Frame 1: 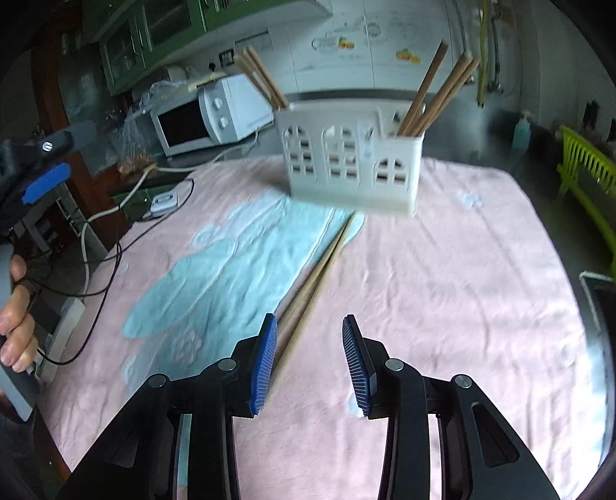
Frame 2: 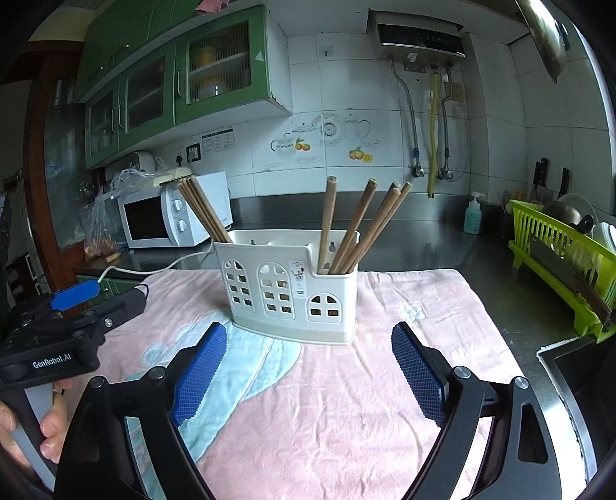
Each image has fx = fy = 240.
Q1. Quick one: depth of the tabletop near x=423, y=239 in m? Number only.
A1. 0.721

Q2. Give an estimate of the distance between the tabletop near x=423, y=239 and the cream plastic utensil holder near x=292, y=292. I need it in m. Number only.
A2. 0.599

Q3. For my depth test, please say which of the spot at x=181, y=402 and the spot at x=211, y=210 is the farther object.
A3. spot at x=211, y=210

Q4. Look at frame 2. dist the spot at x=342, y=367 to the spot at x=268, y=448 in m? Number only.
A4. 0.135

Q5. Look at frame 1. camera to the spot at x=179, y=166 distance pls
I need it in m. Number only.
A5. 0.711

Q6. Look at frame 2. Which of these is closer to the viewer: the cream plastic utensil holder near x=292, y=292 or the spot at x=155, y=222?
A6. cream plastic utensil holder near x=292, y=292

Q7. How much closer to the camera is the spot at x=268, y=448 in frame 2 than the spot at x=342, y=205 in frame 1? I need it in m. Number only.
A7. 0.148

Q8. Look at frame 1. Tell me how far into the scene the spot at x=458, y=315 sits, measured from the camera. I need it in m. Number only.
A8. 0.184

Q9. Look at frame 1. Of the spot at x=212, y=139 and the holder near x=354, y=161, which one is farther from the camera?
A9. spot at x=212, y=139

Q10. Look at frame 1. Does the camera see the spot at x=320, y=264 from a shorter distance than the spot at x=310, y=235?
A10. yes

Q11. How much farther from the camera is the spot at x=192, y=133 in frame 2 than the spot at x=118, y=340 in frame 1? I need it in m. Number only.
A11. 0.685

